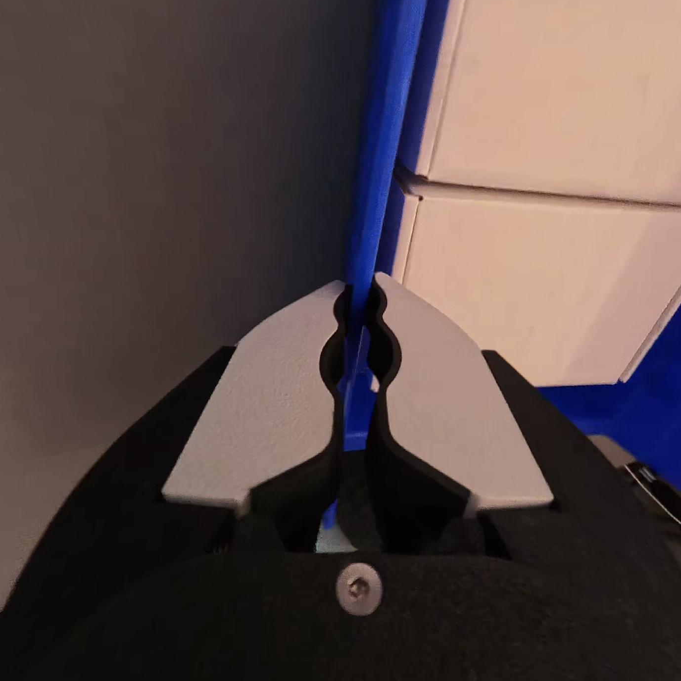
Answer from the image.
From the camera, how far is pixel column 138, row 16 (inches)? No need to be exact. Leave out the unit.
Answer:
6
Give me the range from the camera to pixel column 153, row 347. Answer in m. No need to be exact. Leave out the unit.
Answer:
0.24
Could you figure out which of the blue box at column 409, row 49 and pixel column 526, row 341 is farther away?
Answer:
pixel column 526, row 341
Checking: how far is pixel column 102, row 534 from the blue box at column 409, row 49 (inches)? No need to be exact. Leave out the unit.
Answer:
4
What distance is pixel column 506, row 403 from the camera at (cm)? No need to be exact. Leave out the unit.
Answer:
8
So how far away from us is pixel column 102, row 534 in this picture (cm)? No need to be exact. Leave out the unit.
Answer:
6
